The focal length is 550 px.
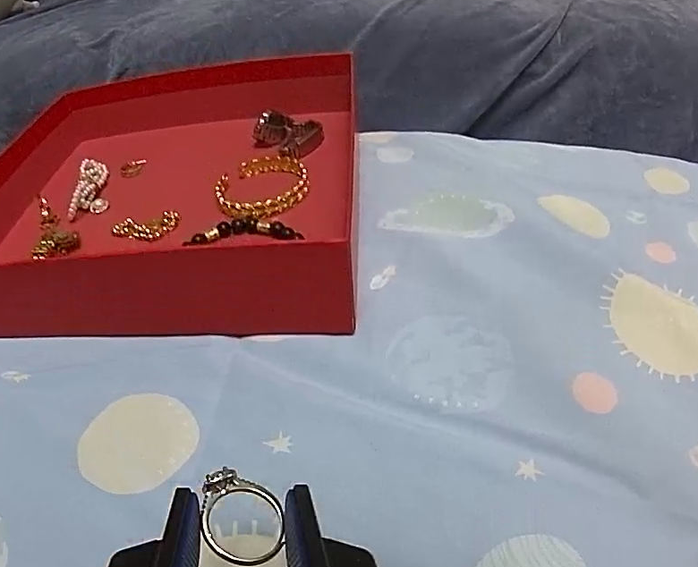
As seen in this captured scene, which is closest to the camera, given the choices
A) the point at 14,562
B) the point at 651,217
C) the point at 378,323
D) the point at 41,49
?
the point at 14,562

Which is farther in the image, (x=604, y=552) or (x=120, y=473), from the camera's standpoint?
(x=120, y=473)

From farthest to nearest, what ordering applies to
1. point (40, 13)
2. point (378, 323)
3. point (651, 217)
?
point (40, 13), point (651, 217), point (378, 323)

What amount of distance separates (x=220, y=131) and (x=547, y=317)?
281 millimetres

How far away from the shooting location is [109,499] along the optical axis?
18.1 cm

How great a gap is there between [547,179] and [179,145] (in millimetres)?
263

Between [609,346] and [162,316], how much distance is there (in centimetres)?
20.3

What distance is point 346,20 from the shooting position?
749mm

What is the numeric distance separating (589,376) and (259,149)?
0.872 feet

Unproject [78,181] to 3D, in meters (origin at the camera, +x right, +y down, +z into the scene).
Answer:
(-0.198, -0.081, 0.373)

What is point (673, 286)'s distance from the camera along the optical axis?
0.261 m

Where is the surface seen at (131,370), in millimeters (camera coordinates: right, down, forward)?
(-96, 38, 230)

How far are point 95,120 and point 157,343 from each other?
10.69 inches

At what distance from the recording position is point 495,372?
0.221 metres

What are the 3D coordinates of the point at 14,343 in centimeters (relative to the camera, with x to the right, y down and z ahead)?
(-17.1, 2.8, 24.6)

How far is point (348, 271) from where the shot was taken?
21.5cm

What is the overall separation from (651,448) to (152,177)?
33.9 centimetres

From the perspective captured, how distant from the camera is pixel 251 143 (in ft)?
1.273

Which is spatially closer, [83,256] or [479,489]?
[479,489]

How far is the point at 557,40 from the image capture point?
2.403 ft

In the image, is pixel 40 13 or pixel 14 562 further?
pixel 40 13

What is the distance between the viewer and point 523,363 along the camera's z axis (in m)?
0.224

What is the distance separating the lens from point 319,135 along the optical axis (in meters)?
0.374
